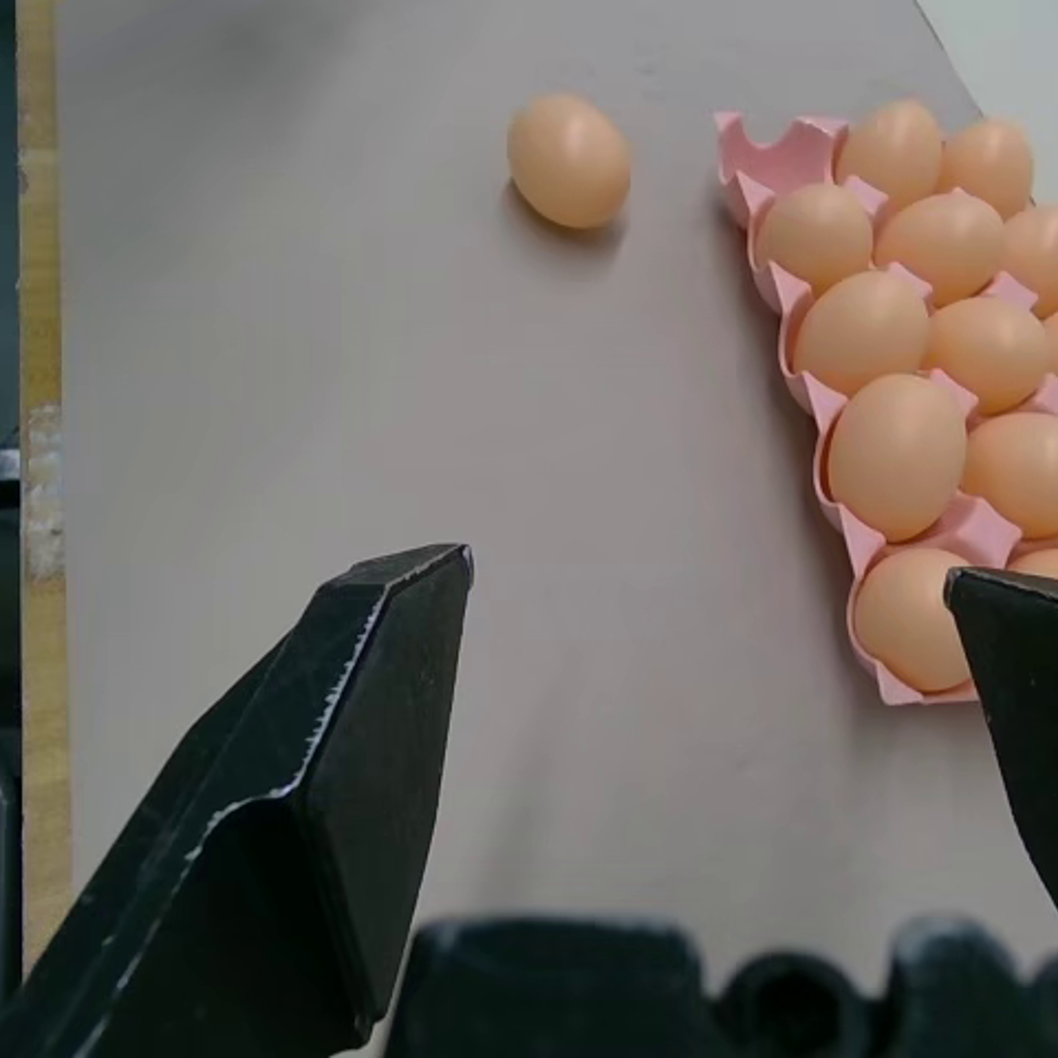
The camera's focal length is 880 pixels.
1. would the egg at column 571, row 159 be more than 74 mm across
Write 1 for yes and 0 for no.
0
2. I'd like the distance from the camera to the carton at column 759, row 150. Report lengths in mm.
335
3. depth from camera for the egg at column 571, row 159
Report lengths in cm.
28.3
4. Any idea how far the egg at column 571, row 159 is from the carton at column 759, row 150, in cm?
8.9
